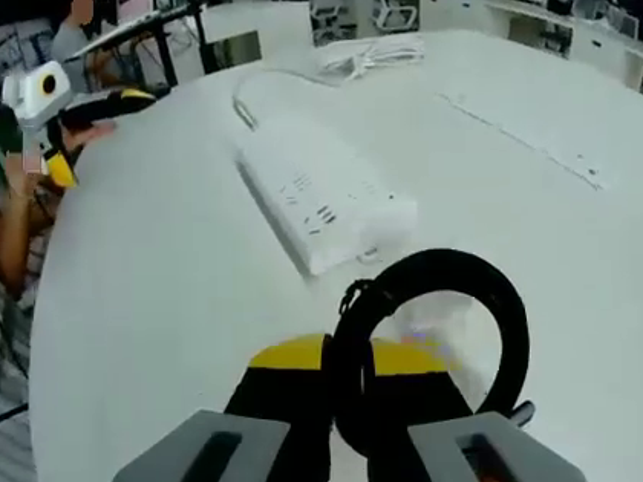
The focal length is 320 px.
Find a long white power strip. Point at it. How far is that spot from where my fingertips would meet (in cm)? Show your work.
Where the fingertips would meet: at (376, 330), depth ~ 12.8 cm
Long white power strip: at (337, 213), depth ~ 23.0 cm
Forward = object depth - fingertip depth = 23.0 - 12.8 = 10.2 cm
Right of the fingertips ~ -2.0 cm
Down from the fingertips ~ -4.5 cm
Distance = sqrt(forward**2 + right**2 + down**2) = sqrt(10.2**2 + (-2.0)**2 + (-4.5)**2) = 11.3 cm
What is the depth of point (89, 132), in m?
0.320
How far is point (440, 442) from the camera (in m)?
0.052
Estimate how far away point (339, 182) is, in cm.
25.7
